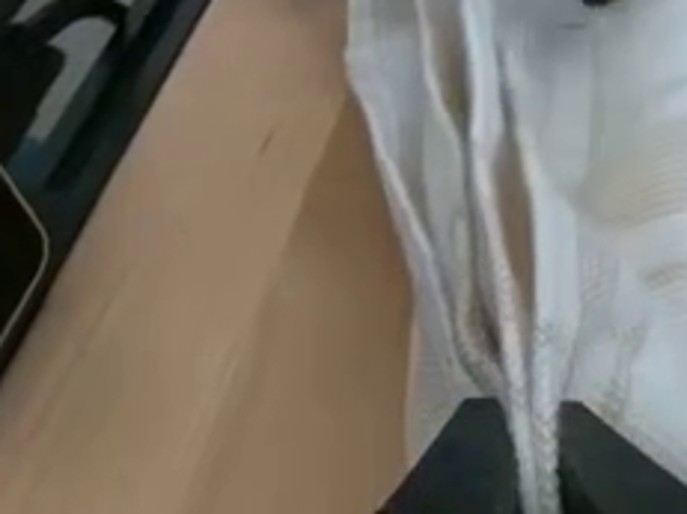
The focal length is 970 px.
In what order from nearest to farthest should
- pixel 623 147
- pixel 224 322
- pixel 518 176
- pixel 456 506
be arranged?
pixel 456 506, pixel 518 176, pixel 623 147, pixel 224 322

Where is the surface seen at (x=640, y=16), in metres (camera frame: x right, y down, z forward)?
(0.059, -0.048, 0.186)

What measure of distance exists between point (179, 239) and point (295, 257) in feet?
0.084

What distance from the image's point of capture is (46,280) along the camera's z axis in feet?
0.659

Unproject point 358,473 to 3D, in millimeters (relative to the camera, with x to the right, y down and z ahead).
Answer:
(3, 39, 174)

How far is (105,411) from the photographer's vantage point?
0.187 metres

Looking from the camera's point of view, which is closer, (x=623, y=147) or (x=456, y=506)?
(x=456, y=506)

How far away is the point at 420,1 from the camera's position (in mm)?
160

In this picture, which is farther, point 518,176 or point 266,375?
point 266,375

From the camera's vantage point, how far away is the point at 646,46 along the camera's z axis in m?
0.182

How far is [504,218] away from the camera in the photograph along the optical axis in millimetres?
132

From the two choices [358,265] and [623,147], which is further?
[358,265]

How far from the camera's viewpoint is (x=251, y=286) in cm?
20.0

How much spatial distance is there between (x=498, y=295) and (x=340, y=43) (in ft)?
0.436

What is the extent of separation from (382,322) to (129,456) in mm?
53

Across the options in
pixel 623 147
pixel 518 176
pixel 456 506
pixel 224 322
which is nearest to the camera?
pixel 456 506

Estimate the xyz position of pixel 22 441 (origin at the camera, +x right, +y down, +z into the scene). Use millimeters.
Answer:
(-59, 34, 185)

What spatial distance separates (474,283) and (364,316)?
0.220ft

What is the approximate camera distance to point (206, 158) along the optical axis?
222 millimetres

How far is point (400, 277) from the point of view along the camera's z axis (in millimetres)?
197

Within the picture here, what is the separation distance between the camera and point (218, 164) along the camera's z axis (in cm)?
22.1
